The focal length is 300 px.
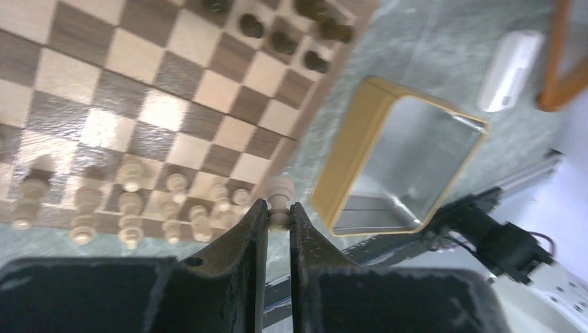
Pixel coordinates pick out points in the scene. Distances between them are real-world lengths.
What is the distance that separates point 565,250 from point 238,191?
84.7 centimetres

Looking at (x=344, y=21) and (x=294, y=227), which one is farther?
(x=344, y=21)

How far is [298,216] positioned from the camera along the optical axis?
0.114 meters

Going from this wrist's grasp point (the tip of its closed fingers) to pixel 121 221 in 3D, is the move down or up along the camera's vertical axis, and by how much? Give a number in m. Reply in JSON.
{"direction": "down", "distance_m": 0.029}

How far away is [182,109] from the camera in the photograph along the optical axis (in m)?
0.234

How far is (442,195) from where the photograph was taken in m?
0.424

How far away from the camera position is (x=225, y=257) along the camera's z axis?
7.7cm

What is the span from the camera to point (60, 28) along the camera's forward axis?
0.177m

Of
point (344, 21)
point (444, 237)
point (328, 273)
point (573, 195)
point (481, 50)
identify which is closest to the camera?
point (328, 273)

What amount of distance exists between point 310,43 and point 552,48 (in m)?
0.384

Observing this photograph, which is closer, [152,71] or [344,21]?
[152,71]

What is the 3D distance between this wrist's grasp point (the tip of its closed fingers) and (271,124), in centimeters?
13.9

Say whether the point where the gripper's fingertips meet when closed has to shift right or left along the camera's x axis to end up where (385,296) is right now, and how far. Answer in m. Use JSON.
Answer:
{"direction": "right", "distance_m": 0.016}

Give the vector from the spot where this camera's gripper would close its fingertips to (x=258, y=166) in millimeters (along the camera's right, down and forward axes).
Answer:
(-28, -19, 146)

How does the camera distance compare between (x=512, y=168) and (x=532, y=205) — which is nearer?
(x=512, y=168)

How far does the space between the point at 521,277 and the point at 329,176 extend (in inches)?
14.90

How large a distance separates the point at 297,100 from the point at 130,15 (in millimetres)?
142

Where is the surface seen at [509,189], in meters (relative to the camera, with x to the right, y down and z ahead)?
(0.471, 0.046, 0.644)

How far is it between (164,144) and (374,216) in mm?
297

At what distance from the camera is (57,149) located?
0.212 metres

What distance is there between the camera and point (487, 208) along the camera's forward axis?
2.013 feet

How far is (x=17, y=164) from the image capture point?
0.206 metres

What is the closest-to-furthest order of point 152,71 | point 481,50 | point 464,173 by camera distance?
point 152,71, point 481,50, point 464,173

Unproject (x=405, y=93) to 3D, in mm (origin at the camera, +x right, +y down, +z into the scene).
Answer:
(107, -72, 285)

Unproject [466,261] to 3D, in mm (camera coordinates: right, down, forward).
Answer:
(408, 219, 700)

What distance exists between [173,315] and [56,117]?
229 mm

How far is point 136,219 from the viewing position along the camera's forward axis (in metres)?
0.270
